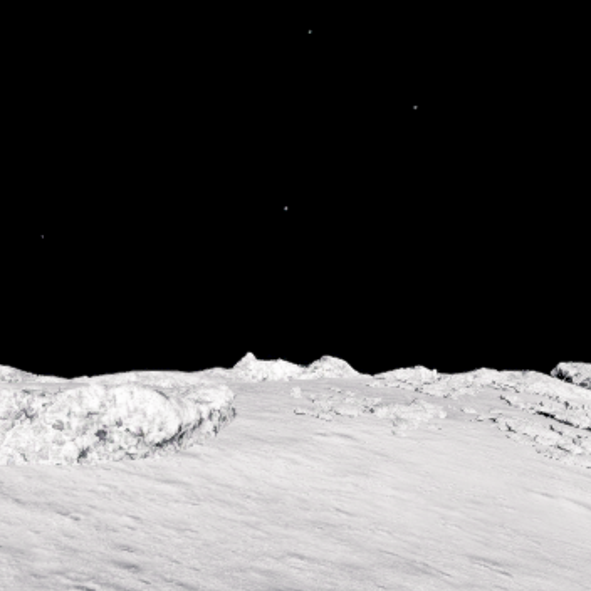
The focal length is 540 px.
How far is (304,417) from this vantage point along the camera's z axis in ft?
89.1

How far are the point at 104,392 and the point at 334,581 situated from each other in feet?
32.4

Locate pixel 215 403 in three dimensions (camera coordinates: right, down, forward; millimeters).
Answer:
(-3561, 4791, 22804)

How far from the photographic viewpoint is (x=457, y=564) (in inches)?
557

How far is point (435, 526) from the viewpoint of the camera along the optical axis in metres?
16.8

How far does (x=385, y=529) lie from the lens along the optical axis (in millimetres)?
15815

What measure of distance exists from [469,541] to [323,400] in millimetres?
14683

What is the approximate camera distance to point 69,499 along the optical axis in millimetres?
13851

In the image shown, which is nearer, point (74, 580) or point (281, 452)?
point (74, 580)

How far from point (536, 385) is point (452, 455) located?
47.7 metres

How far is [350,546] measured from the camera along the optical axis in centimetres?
1407

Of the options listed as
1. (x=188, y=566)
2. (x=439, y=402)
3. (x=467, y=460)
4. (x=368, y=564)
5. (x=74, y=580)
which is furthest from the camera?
(x=439, y=402)

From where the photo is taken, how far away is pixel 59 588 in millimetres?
8942

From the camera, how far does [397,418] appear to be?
94.0ft

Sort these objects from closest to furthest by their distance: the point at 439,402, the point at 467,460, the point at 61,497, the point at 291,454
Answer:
the point at 61,497
the point at 291,454
the point at 467,460
the point at 439,402

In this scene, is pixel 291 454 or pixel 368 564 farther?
pixel 291 454

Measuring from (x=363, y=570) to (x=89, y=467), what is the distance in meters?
9.16

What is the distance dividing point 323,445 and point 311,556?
33.9 feet

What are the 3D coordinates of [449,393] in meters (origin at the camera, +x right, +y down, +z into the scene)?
(10.27, 7.04, 39.10)

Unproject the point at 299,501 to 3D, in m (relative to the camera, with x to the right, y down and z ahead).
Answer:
(0.00, 6.49, 16.88)

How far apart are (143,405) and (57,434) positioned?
9.53 ft

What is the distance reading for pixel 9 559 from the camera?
31.8ft

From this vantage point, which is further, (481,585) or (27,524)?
(481,585)
